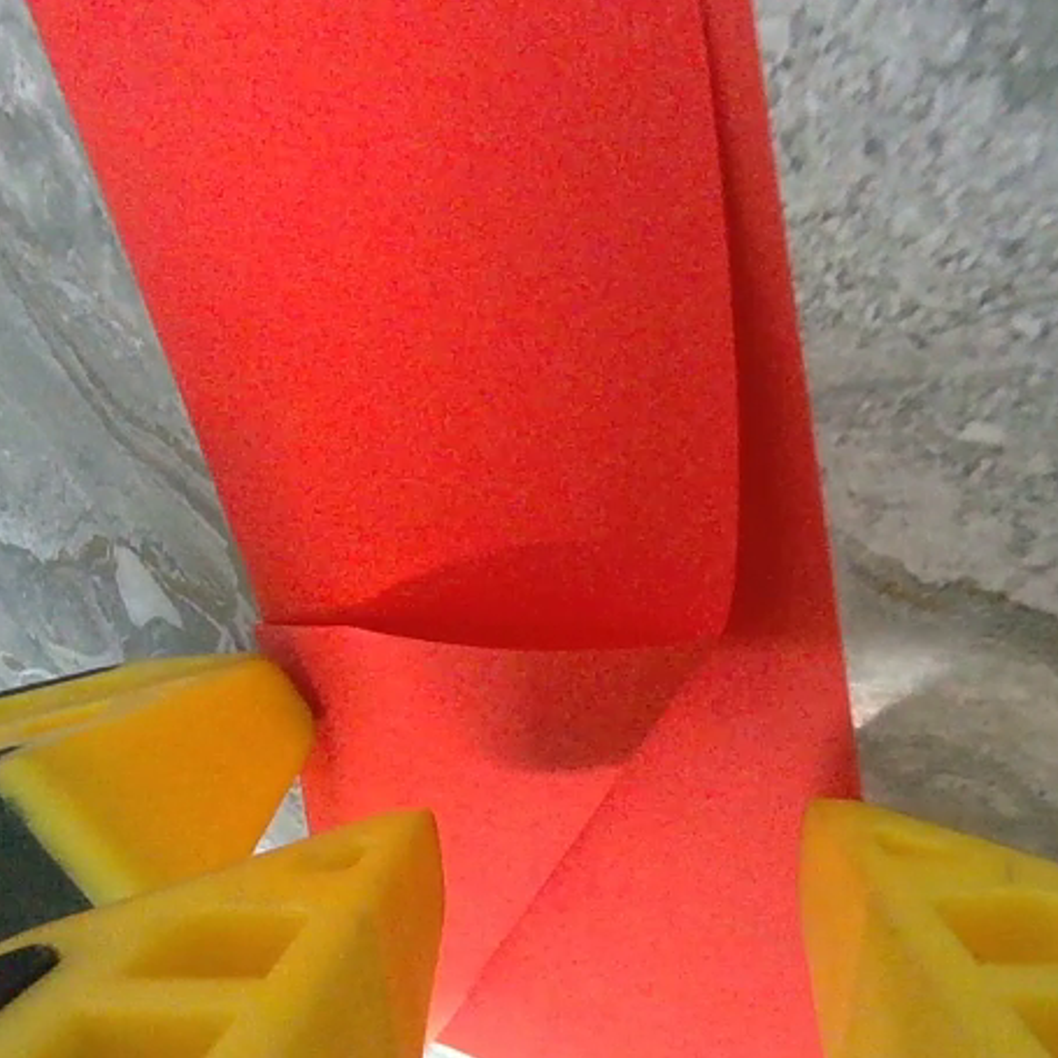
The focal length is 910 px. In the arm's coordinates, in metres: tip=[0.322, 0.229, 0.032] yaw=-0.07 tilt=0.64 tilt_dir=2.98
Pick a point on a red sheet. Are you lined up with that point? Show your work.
Red sheet: at (447, 201)
Spot straight below the gripper: (699, 772)
Offset right in the picture ~ -0.031 m
Offset up in the picture ~ 0.062 m
Picture right, in the arm's axes = (cos(yaw), sin(yaw)) = (cos(-0.07), sin(-0.07)) = (0.998, -0.070)
Picture up, in the arm's axes = (-sin(yaw), cos(yaw)) = (0.070, 0.998)
Move = offset right * picture right + offset up * picture up = -0.031 * (0.998, -0.070) + 0.062 * (0.070, 0.998) = (-0.027, 0.064) m
Target = tip + move = (0.322, 0.229) + (-0.027, 0.064) = (0.295, 0.293) m
Length of the move = sqrt((-0.027)**2 + 0.064**2) = 0.069 m
Lined up (within 0.02 m)? 0.069 >= 0.02, so no
